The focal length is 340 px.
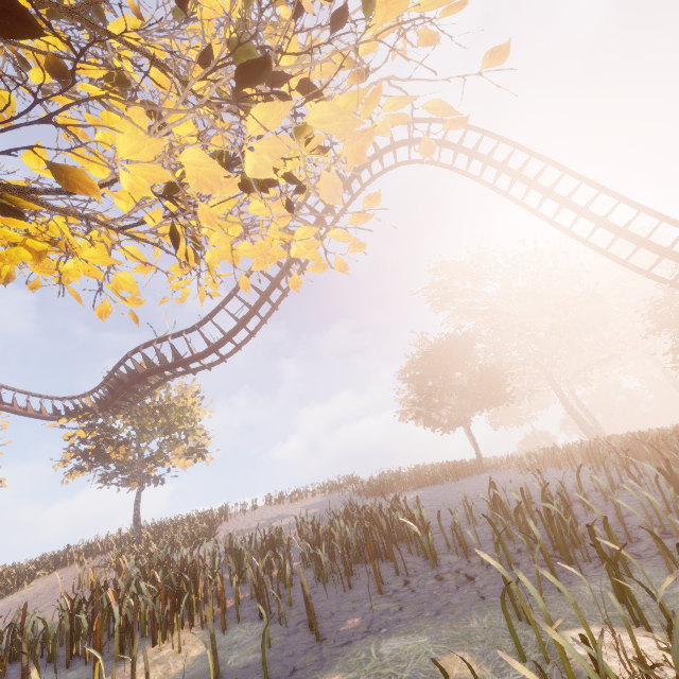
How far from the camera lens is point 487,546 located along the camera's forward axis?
732cm

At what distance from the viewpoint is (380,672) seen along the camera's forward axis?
13.5ft

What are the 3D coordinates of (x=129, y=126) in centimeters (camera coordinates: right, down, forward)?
(-207, -210, 335)

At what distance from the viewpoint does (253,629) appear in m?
6.37

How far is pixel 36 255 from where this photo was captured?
16.5 ft

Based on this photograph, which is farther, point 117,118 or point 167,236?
point 117,118

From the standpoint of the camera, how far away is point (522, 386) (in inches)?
1663

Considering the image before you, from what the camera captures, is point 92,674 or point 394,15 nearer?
point 394,15

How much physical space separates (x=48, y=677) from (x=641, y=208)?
23096 millimetres

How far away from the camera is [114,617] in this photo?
7.54 metres

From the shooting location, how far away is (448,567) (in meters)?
6.82

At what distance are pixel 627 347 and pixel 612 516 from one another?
45.2 m

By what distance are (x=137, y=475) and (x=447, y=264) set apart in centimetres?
4031

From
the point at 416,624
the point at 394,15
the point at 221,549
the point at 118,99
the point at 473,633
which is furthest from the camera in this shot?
the point at 221,549

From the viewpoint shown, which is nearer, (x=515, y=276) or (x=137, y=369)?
(x=137, y=369)

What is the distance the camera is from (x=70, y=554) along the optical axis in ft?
69.8

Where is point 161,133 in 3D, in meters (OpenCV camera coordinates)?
(-1.82, -2.12, 3.49)

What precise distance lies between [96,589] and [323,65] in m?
12.2

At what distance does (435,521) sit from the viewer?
36.2 feet

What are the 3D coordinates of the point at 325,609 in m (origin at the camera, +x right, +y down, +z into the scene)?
(-0.27, 5.10, 6.42)

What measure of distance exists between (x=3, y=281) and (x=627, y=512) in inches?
502

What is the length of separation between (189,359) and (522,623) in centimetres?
1475

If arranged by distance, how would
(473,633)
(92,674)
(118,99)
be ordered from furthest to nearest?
1. (92,674)
2. (473,633)
3. (118,99)
